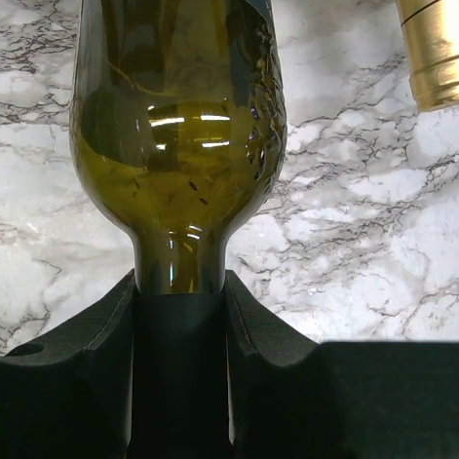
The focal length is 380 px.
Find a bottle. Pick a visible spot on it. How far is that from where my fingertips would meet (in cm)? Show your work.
Where the fingertips would meet: pixel (183, 278), depth: about 14.9 cm
Bottle: pixel (179, 125), depth: about 10.1 cm
Ahead = object depth - fingertip depth = 10.1 - 14.9 = -4.8 cm
Right of the fingertips: about 0.1 cm
Down from the fingertips: about -4.7 cm
Total distance = sqrt(ahead^2 + right^2 + down^2) = sqrt((-4.8)^2 + 0.1^2 + (-4.7)^2) = 6.7 cm
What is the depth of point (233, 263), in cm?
26.6
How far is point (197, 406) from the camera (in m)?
0.107
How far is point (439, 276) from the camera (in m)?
0.311
